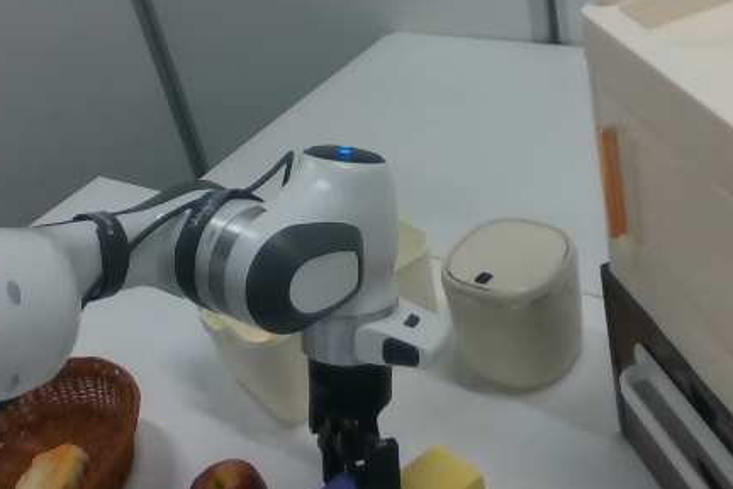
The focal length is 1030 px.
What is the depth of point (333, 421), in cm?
93.6
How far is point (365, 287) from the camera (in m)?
0.848
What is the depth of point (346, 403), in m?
0.886
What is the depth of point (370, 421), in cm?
89.7
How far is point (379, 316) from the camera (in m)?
0.861
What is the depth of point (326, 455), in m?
0.989
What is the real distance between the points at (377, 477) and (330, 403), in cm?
7.5
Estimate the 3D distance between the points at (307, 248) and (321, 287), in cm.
3.5
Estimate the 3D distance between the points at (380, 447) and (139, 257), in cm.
25.9
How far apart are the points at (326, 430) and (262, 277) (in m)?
0.237
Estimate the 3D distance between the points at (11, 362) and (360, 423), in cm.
36.6
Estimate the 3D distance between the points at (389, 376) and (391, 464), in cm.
7.7
